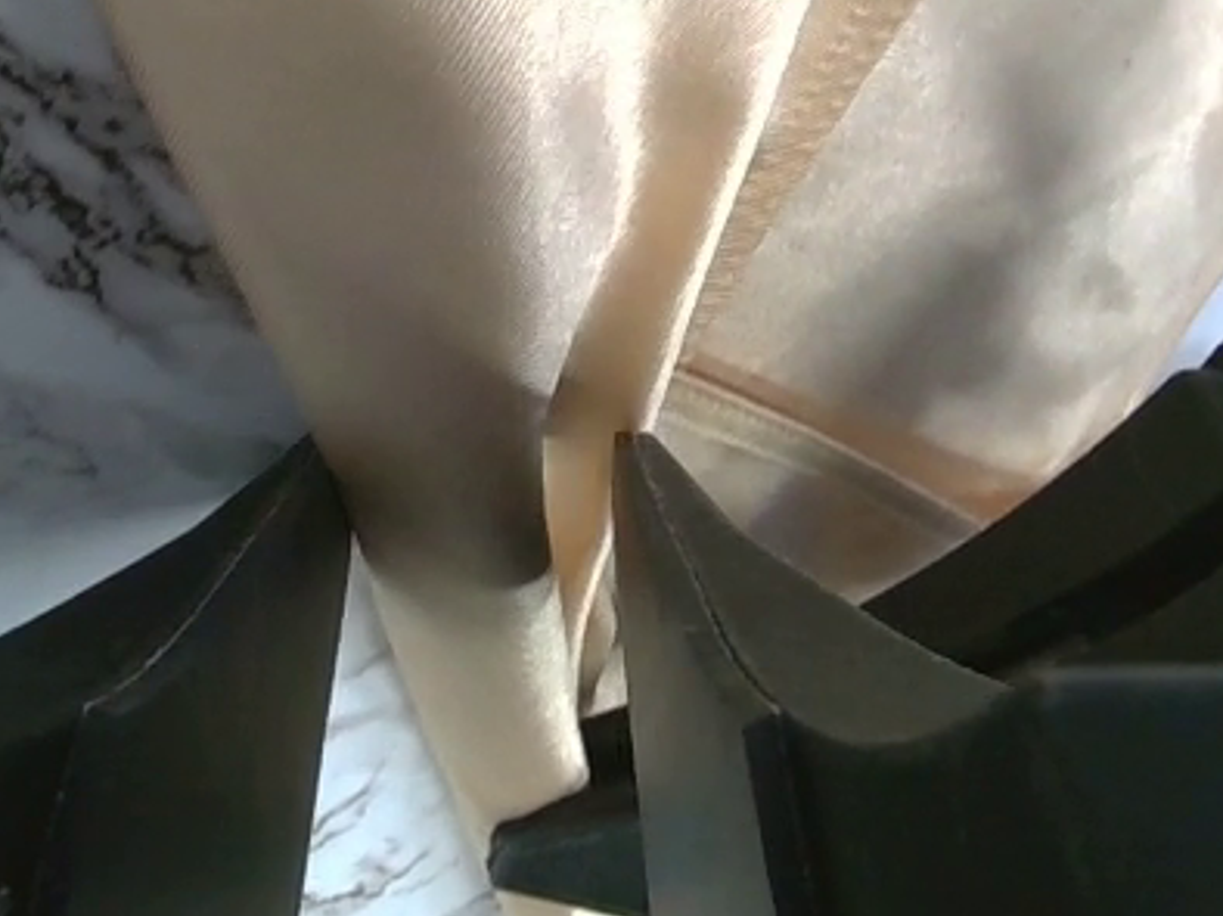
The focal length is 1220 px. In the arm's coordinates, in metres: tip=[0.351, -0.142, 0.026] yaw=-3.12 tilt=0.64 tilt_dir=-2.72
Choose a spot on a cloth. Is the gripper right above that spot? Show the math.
Cloth: at (758, 1)
Going straight down, the gripper lands at: (477, 463)
Error right in the image ≈ 0.026 m
Error up in the image ≈ 0.057 m
Image right, in the arm's axes = (cos(yaw), sin(yaw)) = (cos(-3.12), sin(-3.12)) = (-1.000, -0.022)
Image up, in the arm's axes = (-sin(yaw), cos(yaw)) = (0.022, -1.000)
Move = error right × image right + error up × image up = 0.026 × (-1.000, -0.022) + 0.057 × (0.022, -1.000) = (-0.025, -0.058) m
Target = tip + move = (0.351, -0.142) + (-0.025, -0.058) = (0.326, -0.200) m
Distance to move = √((-0.025)² + (-0.058)²) = 0.063 m
Lined up (within 0.02 m)? 0.063 ≥ 0.02, so no
